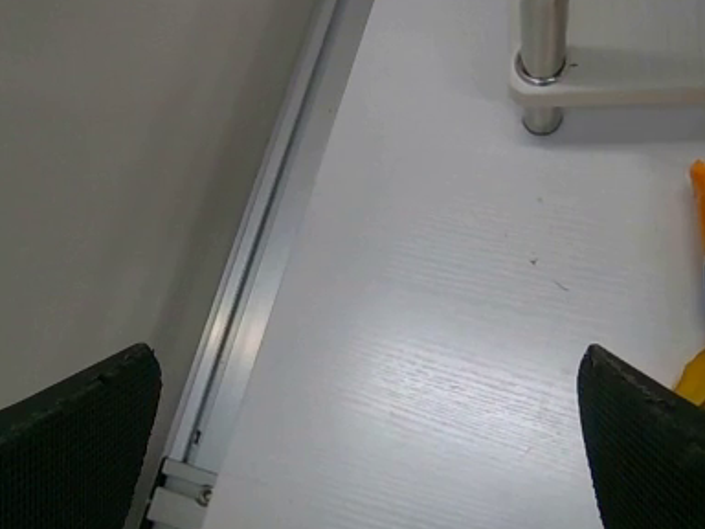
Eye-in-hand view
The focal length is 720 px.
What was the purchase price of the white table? The photo cannot show this.
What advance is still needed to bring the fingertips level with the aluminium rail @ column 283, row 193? Around 27.6 centimetres.
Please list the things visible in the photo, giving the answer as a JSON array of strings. ["white tabletop", "metal rail", "grey panel", "white stand with a metal post", "orange object at the edge", "yellow object at the edge", "two black gripper fingers"]
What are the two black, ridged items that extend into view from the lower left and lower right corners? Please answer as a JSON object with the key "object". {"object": "gripper fingers"}
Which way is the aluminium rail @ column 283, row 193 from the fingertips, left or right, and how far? Left by 7.2 centimetres.
